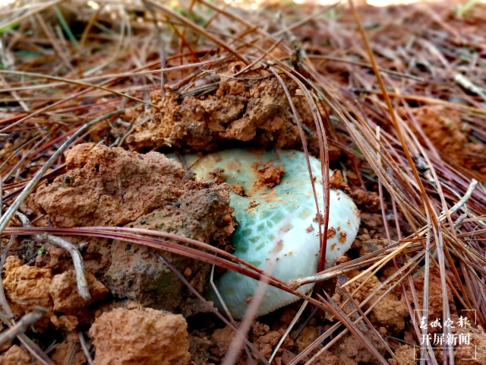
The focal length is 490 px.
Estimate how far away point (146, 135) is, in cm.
23.7
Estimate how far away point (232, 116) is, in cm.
22.7
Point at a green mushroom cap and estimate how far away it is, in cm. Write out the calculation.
Pixel: (276, 222)
Endpoints: (269, 150), (285, 304)
Span in the image = √((285 - 269)² + (304 - 150)²) = 155 px
Physical span ≈ 6.6 cm
Depth = focal length · physical span / span in the image = 490 · 6.6 / 155 = 20.9 cm
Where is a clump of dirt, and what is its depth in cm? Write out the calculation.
Pixel: (137, 207)
Endpoints: (57, 177), (209, 265)
Span in the image = √((209 - 57)² + (265 - 177)²) = 176 px
Physical span ≈ 6.9 cm
Depth = focal length · physical span / span in the image = 490 · 6.9 / 176 = 19.2 cm
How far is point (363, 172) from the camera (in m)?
0.273
